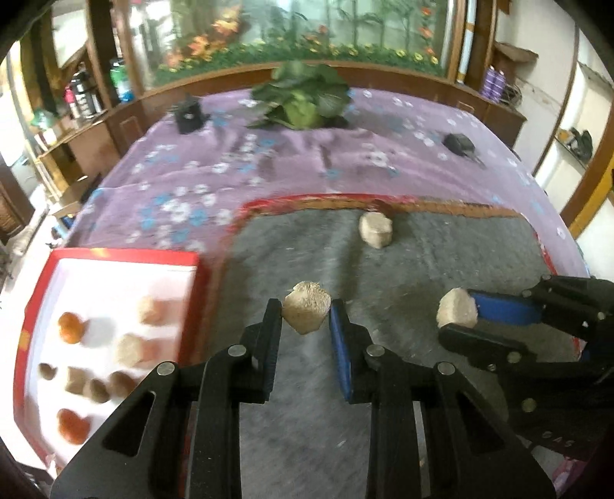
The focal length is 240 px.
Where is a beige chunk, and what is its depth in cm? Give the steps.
Location: (307, 304)
Opposite edges: (290, 325), (323, 289)
Size in the image = √((323 - 290)² + (325 - 289)²) = 49 px
Physical size ≈ 2.5 cm
Depth = focal length × physical size / size in the image = 240 × 2.5 / 49 = 12.2 cm
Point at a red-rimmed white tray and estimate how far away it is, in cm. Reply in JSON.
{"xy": [118, 279], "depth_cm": 18.7}
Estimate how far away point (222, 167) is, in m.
0.292
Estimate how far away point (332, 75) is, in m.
0.288
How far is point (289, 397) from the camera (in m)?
0.133
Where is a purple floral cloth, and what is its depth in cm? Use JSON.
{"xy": [175, 191], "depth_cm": 26.9}
